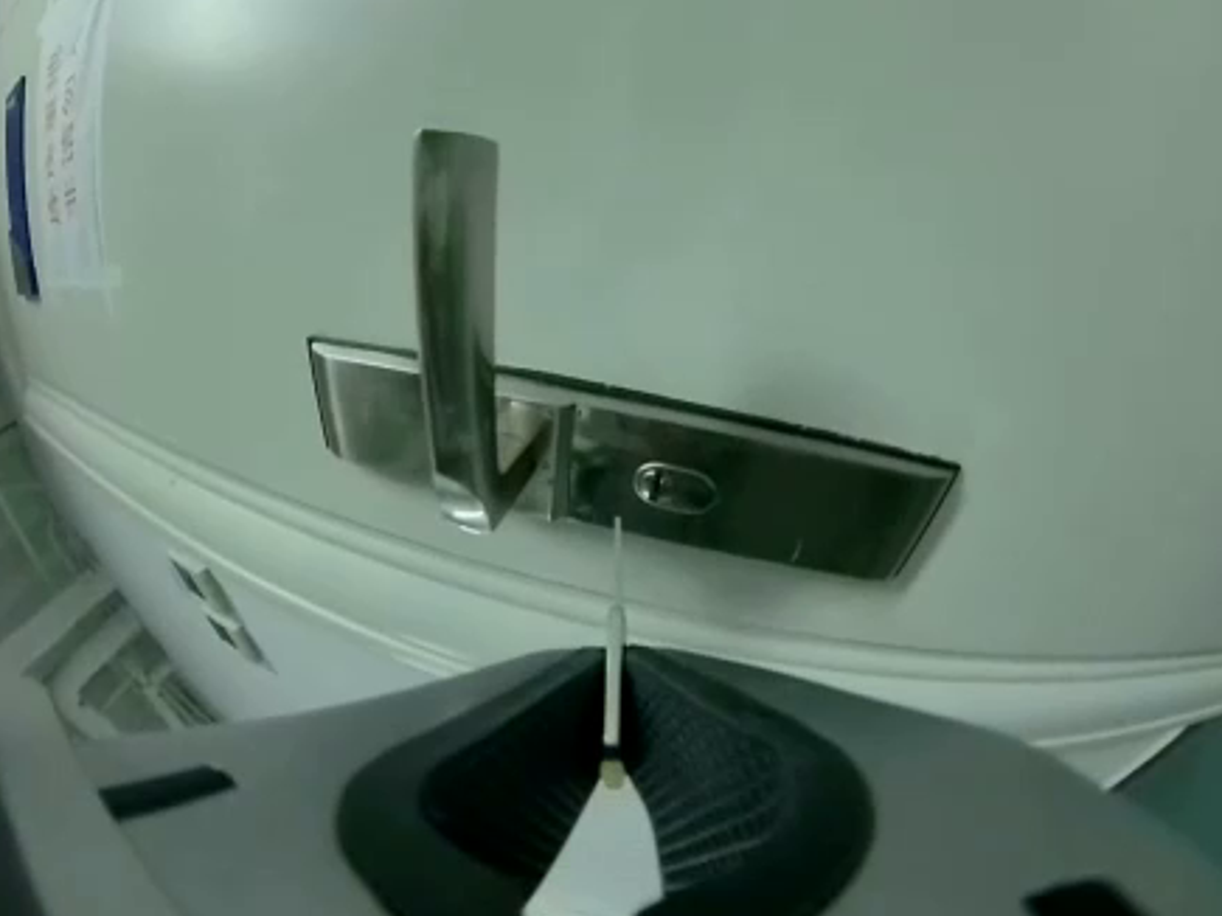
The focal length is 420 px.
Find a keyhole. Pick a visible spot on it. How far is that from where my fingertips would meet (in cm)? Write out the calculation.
Where the fingertips would meet: pixel (594, 644), depth: about 10.7 cm
Keyhole: pixel (675, 490), depth: about 19.3 cm
Ahead = object depth - fingertip depth = 19.3 - 10.7 = 8.6 cm
Right of the fingertips: about 3.2 cm
Down from the fingertips: about -3.2 cm
Distance = sqrt(ahead^2 + right^2 + down^2) = sqrt(8.6^2 + 3.2^2 + (-3.2)^2) = 9.7 cm
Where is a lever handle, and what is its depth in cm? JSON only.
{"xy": [459, 304], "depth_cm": 10.2}
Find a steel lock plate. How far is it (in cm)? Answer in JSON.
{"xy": [827, 507], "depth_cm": 18.5}
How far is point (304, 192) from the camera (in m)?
0.16
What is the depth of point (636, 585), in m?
0.24
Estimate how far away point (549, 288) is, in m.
0.17
